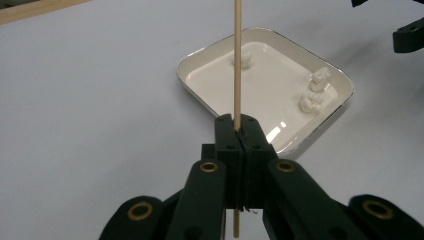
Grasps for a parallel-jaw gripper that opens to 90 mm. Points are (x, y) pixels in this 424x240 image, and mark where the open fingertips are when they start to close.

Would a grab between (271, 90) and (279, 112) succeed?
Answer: No

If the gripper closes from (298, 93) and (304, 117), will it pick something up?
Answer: Yes

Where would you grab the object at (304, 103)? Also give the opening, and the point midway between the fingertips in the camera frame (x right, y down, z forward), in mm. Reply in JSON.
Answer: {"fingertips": [[299, 94], [308, 117]], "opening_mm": 31, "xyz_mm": [95, -15, 225]}

